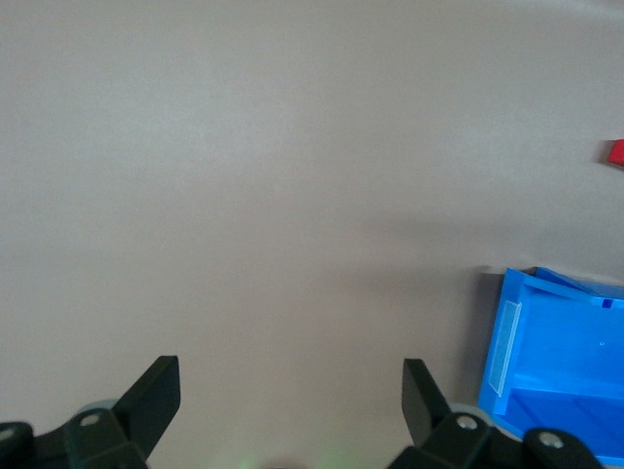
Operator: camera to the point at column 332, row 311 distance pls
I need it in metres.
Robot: 0.643
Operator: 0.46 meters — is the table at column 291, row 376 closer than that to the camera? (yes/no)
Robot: no
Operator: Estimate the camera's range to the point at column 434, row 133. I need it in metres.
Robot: 0.596
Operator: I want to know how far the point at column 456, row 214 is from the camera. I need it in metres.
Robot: 0.614
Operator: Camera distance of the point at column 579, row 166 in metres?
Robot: 0.598
